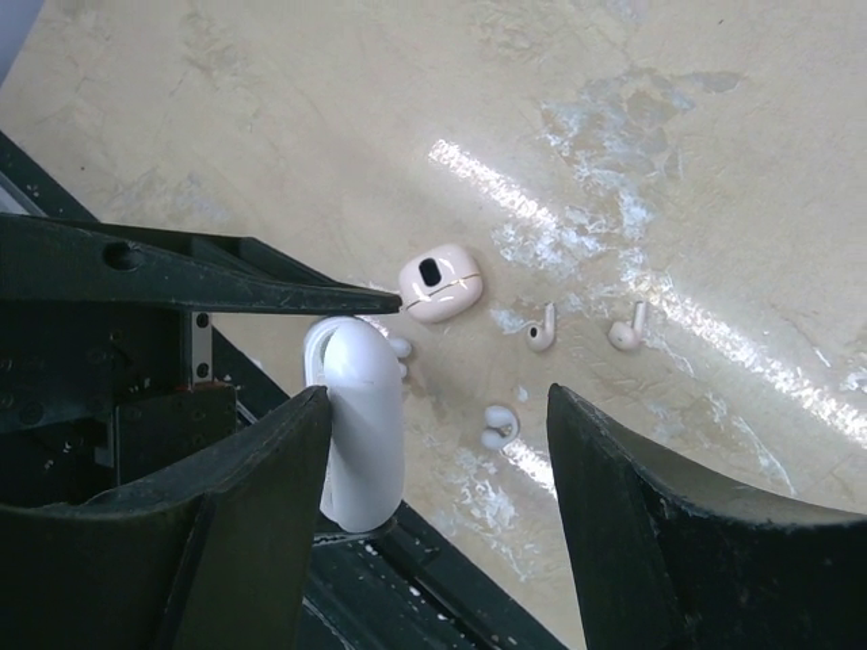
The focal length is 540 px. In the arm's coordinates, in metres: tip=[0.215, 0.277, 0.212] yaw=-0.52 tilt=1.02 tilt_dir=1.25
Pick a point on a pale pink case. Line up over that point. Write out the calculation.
Pale pink case: at (440, 283)
Where the gripper would land: (542, 395)
Gap right in the picture ≈ -0.057 m
Gap up in the picture ≈ 0.070 m
Picture right, in the arm's axes = (cos(yaw), sin(yaw)) = (cos(-0.52), sin(-0.52)) = (0.868, -0.497)
Picture up, in the arm's axes = (-sin(yaw), cos(yaw)) = (0.497, 0.868)
Move = gap right * picture right + gap up * picture up = -0.057 * (0.868, -0.497) + 0.070 * (0.497, 0.868) = (-0.015, 0.089) m
Target = tip + move = (0.215, 0.277) + (-0.015, 0.089) = (0.200, 0.366) m
Length of the move = sqrt((-0.015)^2 + 0.089^2) = 0.090 m
Lined up already (within 0.02 m)? 0.090 >= 0.02, so no
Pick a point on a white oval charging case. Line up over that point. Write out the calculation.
White oval charging case: at (350, 359)
Where the gripper would land: (542, 395)
Gap right in the picture ≈ -0.023 m
Gap up in the picture ≈ 0.011 m
Picture right, in the arm's axes = (cos(yaw), sin(yaw)) = (cos(-0.52), sin(-0.52)) = (0.868, -0.497)
Picture up, in the arm's axes = (-sin(yaw), cos(yaw)) = (0.497, 0.868)
Move = gap right * picture right + gap up * picture up = -0.023 * (0.868, -0.497) + 0.011 * (0.497, 0.868) = (-0.014, 0.021) m
Target = tip + move = (0.215, 0.277) + (-0.014, 0.021) = (0.201, 0.298) m
Length of the move = sqrt((-0.014)^2 + 0.021^2) = 0.025 m
Lined up already (within 0.02 m)? 0.025 >= 0.02, so no
